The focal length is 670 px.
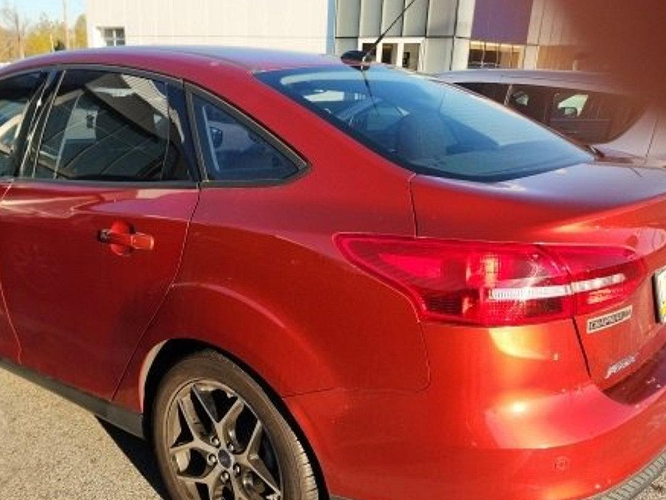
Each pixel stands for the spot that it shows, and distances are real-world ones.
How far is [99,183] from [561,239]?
1.61m

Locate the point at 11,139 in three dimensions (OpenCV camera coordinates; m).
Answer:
(-1.40, -0.48, 2.87)

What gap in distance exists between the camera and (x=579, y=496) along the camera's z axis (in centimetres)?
175

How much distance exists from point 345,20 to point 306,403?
90.3 feet

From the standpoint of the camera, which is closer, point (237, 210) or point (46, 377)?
point (237, 210)

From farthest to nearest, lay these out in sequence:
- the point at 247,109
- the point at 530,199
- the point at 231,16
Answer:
the point at 231,16
the point at 247,109
the point at 530,199

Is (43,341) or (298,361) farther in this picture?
(43,341)

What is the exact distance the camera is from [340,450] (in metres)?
1.86

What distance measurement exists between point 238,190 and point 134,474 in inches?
53.0

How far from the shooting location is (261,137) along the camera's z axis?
211 centimetres

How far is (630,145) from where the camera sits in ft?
8.66

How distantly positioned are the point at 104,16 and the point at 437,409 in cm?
4806

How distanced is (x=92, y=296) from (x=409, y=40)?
24.3 m

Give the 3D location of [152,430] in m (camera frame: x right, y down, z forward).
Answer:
(-0.66, 0.66, 2.39)

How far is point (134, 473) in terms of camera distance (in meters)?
2.65

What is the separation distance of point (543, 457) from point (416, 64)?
23.9m

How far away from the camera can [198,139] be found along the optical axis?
2.24m

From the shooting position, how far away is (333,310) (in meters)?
1.80

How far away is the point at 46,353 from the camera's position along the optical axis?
2.68m

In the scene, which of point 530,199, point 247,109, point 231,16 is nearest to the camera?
point 530,199

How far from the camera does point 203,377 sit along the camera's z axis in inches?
83.9

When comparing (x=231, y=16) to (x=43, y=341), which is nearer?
(x=43, y=341)

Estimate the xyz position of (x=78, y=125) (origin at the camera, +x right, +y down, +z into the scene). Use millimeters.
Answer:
(-1028, -502, 2678)
